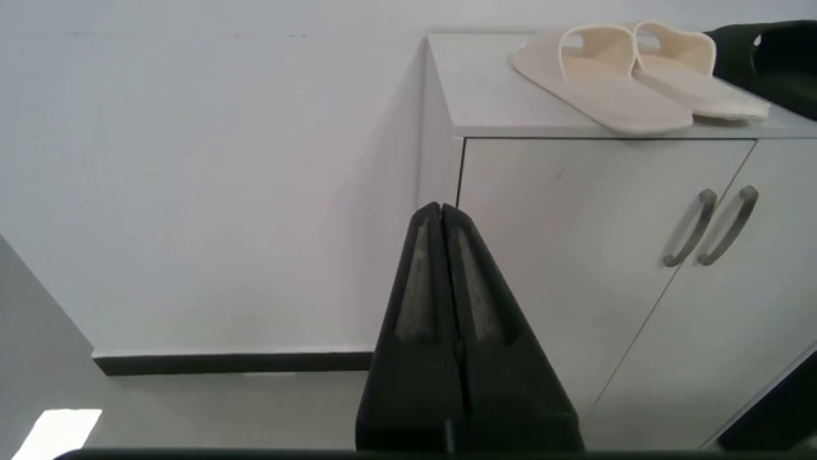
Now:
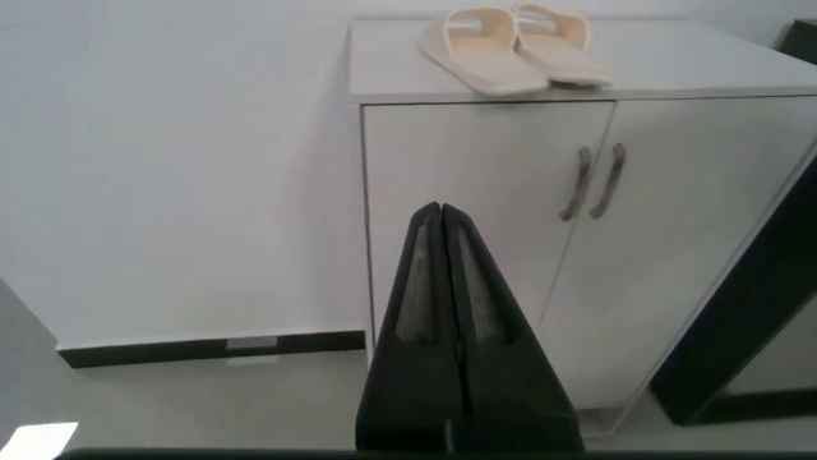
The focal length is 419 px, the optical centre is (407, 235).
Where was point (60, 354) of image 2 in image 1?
[95, 361]
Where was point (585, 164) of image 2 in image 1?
[707, 207]
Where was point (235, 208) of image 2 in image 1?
[284, 224]
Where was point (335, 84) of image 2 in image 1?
[401, 100]
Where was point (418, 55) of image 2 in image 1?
[515, 77]
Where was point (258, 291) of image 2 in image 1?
[299, 308]
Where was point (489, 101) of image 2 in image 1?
[617, 137]
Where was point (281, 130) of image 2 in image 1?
[339, 146]
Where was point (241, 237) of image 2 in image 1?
[287, 253]
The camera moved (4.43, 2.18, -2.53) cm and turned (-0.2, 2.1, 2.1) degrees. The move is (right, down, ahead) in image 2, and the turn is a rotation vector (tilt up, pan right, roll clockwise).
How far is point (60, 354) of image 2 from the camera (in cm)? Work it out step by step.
In image 1: (95, 361)
Lens distortion: small
Without the rotation = (95, 361) rotated by (0.2, -2.1, -2.1) degrees = (76, 375)
Shift in y = 375 - 354 = 21 px
Pixels from centre = 375 - 235 = 140 px
Depth = (focal length * move down - pixels from centre * move ahead) / shift = (419 * 2.18 - 140 * (-2.53)) / 21 = (913.42 - (-354.2)) / 21 = 1267.62 / 21 = 60.4 cm
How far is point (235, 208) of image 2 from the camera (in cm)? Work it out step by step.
In image 1: (284, 224)
Lens distortion: small
Without the rotation = (284, 224) rotated by (0.2, -2.1, -2.1) degrees = (267, 227)
Shift in x = 267 - 235 = 32 px
Pixels from centre = 267 - 407 = -140 px
Depth = (focal length * move right - pixels from centre * move ahead) / shift = (419 * 4.43 - (-140) * (-2.53)) / 32 = (1856.17 - 354.2) / 32 = 1501.97 / 32 = 46.9 cm
